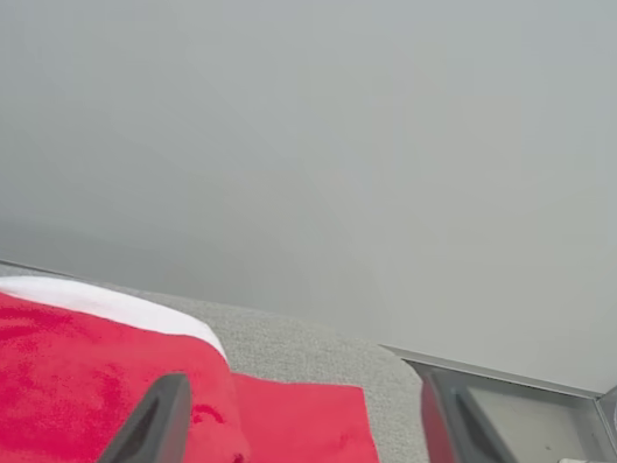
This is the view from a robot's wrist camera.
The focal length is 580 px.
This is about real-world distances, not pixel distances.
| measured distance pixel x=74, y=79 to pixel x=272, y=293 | 12.7 inches. |
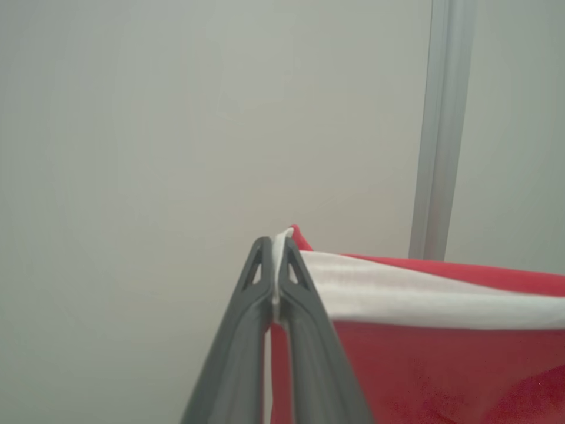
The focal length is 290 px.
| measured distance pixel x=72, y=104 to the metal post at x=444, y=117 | 16.5 inches. |
